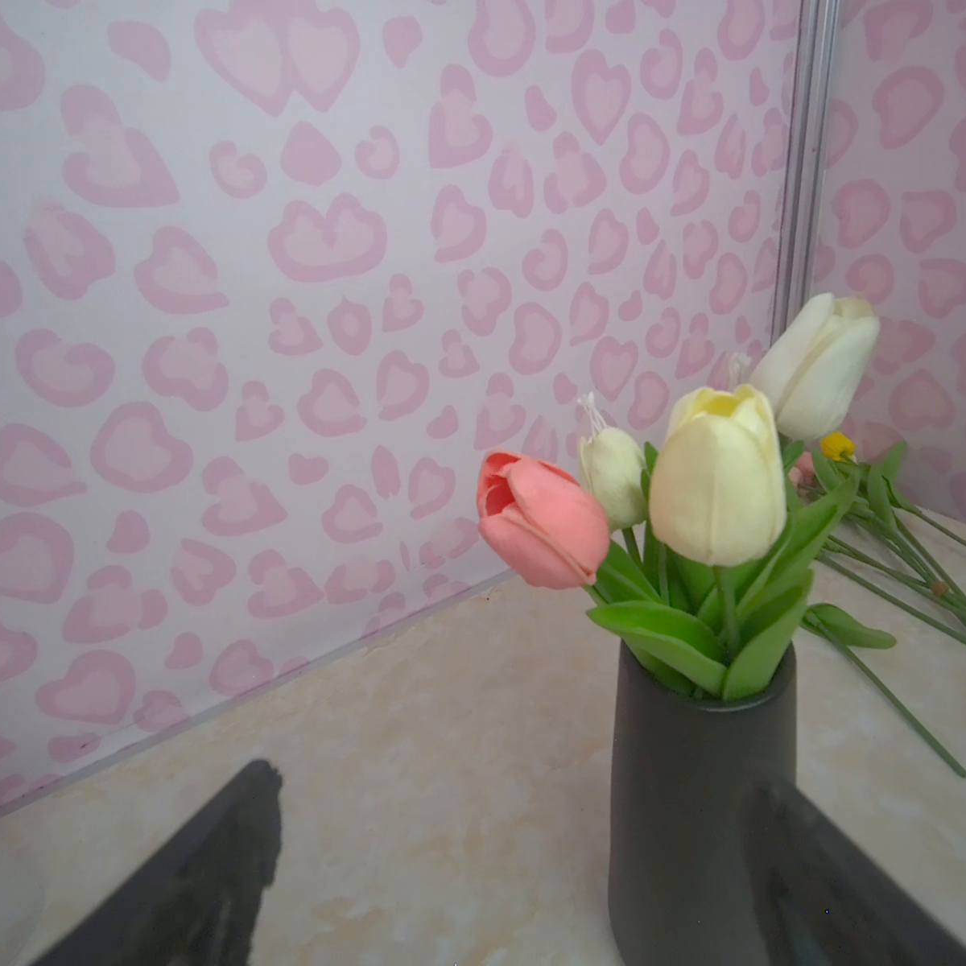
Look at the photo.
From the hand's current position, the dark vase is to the right.
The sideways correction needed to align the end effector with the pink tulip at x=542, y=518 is 12 millimeters to the right.
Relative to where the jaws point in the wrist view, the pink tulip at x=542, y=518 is 15 millimeters up.
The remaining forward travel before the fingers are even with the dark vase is 84 millimeters.
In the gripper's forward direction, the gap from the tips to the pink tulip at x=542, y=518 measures 64 millimeters.
